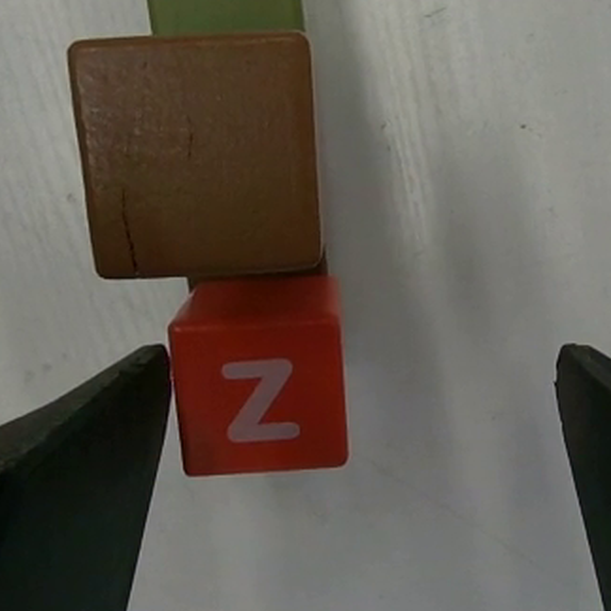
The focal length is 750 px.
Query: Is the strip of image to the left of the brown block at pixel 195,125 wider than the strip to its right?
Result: no
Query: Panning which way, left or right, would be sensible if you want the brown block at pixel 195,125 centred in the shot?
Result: left
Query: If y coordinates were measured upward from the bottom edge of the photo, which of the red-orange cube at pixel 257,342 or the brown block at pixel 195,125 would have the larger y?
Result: the brown block
